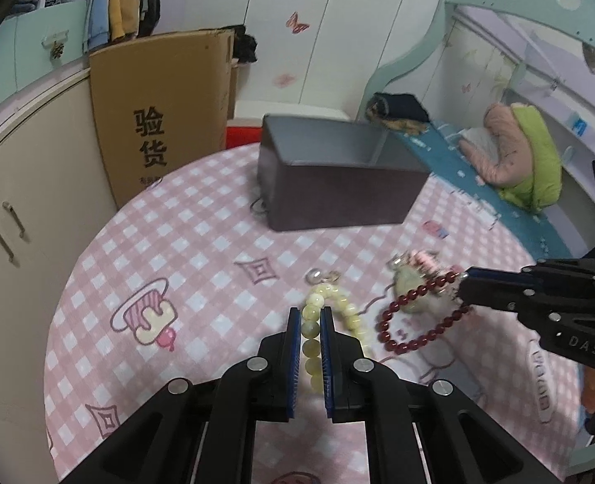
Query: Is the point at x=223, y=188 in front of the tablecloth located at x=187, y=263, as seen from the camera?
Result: No.
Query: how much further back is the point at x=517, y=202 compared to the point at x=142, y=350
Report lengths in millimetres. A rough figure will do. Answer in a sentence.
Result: The extra depth of the point at x=517, y=202 over the point at x=142, y=350 is 931 millimetres.
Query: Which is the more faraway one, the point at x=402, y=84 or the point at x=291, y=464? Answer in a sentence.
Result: Looking at the point at x=402, y=84 and the point at x=291, y=464, the one further back is the point at x=402, y=84.
